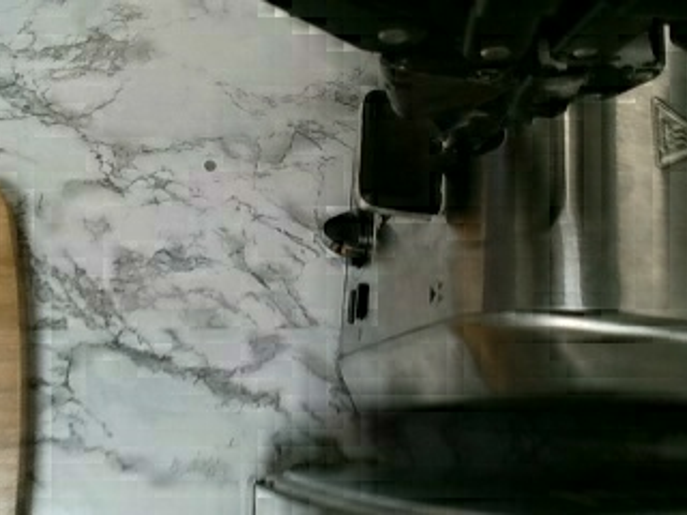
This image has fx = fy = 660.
From the camera, how far is the point at (x=627, y=125)? Tell me briefly.
It's 18.8 cm away.
Which is farther out, the black lever located at (x=400, y=155) or the point at (x=101, y=374)? Tell me briefly.
The point at (x=101, y=374).
At what distance from the camera does the point at (x=254, y=273) appear? Tell me briefly.
I'd estimate 34.4 cm.
How much further away from here is the point at (x=224, y=189) than the point at (x=65, y=481)? Tell me briefly.
Looks like 5.0 cm.
Distance of the point at (x=101, y=374) relative to the black lever located at (x=400, y=155)? Tell me briefly.
My estimate is 19.5 cm.
Which object lies further away from the lens, the point at (x=406, y=226) or the point at (x=477, y=299)? Tell me briefly.
Probably the point at (x=406, y=226).
